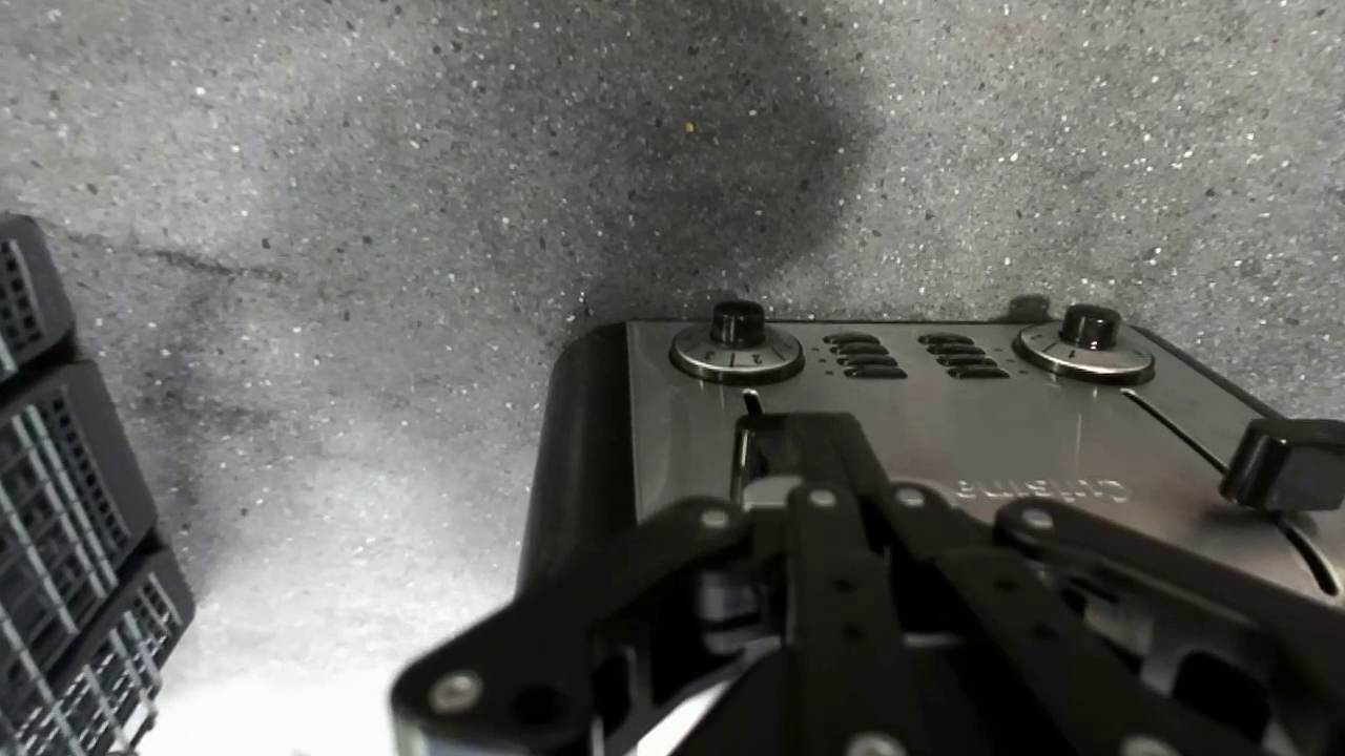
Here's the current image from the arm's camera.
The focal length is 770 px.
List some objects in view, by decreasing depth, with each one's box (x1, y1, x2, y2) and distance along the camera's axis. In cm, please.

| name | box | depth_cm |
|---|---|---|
| black plastic crate | [0, 548, 193, 756] | 30.5 |
| black plastic crate | [0, 362, 157, 712] | 30.0 |
| black plastic crate | [0, 214, 74, 380] | 29.4 |

